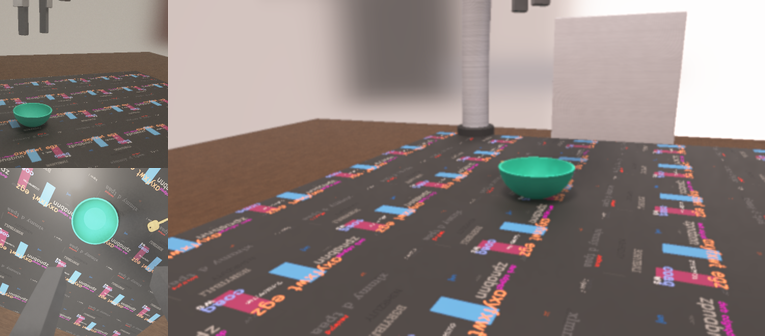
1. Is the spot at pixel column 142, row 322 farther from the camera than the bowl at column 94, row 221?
Yes.
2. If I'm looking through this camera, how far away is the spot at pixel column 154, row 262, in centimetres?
Roughly 35.8 centimetres.
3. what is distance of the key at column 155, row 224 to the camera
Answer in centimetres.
Roughly 30.9 centimetres.
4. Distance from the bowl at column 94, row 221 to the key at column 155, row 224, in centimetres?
Roughly 14.8 centimetres.
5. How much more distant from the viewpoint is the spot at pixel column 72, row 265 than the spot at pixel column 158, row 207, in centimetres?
Roughly 9.0 centimetres.
